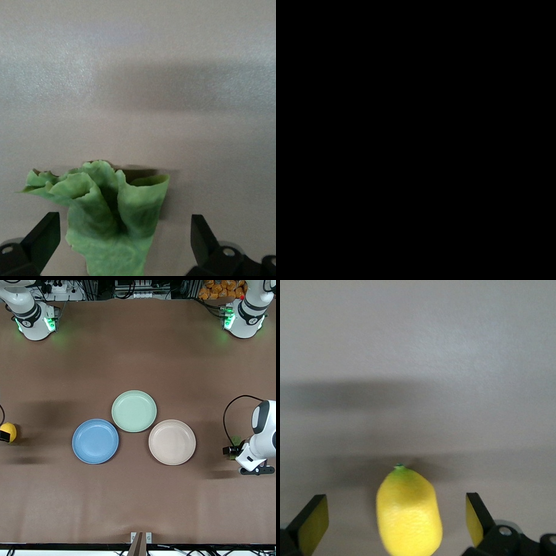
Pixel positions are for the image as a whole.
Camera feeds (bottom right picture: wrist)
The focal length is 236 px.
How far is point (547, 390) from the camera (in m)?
0.24
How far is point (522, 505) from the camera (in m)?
0.26
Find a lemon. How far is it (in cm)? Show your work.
Position in the image: (409, 519)
Edge pixels: (376, 510), (438, 510)
Size in pixels = 438 - 376 = 62 px
Real size: about 5.9 cm
Depth = focal length * real size / size in pixels = 236 * 5.9 / 62 = 22.5 cm
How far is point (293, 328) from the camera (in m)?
0.23
